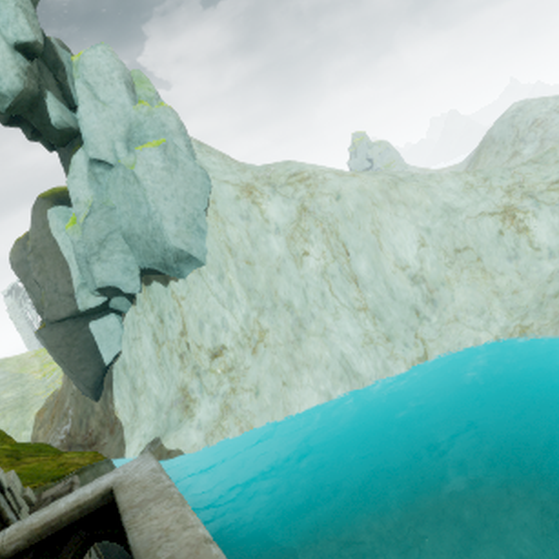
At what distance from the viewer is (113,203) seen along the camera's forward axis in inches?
1176

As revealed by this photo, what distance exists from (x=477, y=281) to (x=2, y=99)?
2196cm

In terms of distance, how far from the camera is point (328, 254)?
2802cm

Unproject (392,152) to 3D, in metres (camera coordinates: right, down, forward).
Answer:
(14.64, -16.04, 81.46)

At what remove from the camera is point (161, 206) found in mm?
28665

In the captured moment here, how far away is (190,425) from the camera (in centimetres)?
2736

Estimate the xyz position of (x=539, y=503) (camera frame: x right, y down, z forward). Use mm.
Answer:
(9256, 8025, 20115)

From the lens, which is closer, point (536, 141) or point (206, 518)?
point (206, 518)

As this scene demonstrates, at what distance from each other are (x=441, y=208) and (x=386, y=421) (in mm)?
10397

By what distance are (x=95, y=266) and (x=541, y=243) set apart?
21.1 m

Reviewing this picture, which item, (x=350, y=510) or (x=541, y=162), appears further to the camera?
(x=541, y=162)

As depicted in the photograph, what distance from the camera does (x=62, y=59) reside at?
29.2 metres

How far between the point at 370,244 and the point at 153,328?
1196cm

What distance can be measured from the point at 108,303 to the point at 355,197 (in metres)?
14.3

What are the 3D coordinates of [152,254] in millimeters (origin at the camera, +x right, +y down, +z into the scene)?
(-6508, -1117, 29842)

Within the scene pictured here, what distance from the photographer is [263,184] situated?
3101 cm

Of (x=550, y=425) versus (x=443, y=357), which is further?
(x=443, y=357)

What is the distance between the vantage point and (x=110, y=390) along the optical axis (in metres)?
32.9

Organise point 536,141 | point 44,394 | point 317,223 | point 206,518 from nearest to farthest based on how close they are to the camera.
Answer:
point 206,518
point 317,223
point 44,394
point 536,141

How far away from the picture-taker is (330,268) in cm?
2784

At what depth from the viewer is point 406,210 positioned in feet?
94.0

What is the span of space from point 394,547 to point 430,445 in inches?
179

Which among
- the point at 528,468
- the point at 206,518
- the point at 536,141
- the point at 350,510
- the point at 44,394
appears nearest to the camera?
the point at 528,468
